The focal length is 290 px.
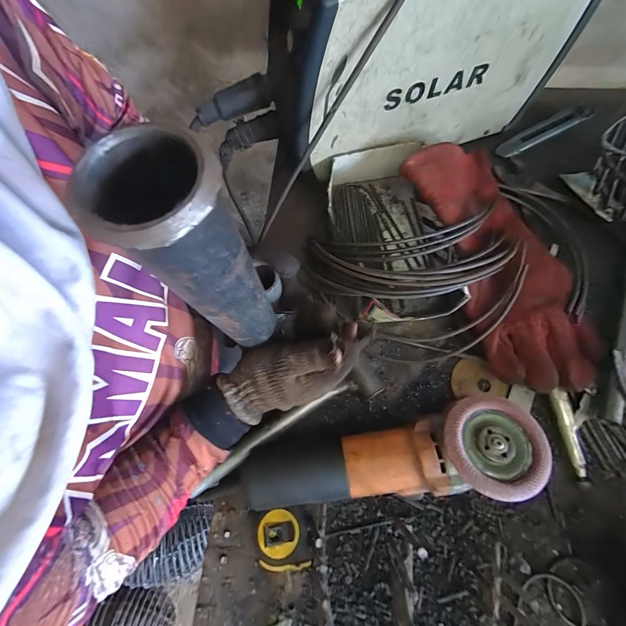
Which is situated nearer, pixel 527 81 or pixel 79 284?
pixel 79 284

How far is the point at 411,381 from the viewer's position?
1.210 feet

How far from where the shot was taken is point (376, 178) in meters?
0.444

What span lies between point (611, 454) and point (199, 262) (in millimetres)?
469

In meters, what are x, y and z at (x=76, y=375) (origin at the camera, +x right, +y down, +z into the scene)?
(-0.114, 0.030, 0.141)

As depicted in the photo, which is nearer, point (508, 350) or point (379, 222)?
point (508, 350)

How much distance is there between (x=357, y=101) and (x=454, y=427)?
0.357 m

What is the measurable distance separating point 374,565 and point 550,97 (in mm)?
730

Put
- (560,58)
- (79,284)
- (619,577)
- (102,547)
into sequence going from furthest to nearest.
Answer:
(560,58) → (619,577) → (102,547) → (79,284)

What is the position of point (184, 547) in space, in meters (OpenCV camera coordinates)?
(-0.426, 0.774, 0.963)

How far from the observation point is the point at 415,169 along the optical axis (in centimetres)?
35.7

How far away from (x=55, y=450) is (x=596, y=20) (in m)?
0.801

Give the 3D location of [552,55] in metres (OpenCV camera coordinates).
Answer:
(0.285, -0.307, 0.348)

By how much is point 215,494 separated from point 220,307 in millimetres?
256

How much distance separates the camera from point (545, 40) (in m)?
0.327

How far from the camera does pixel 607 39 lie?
457 millimetres

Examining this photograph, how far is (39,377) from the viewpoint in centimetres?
14.7

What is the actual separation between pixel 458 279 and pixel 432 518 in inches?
10.34

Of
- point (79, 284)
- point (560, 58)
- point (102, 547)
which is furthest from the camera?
point (560, 58)

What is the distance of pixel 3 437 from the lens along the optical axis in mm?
124

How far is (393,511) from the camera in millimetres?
321

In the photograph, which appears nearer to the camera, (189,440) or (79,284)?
(79,284)

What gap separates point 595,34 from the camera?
45.4cm
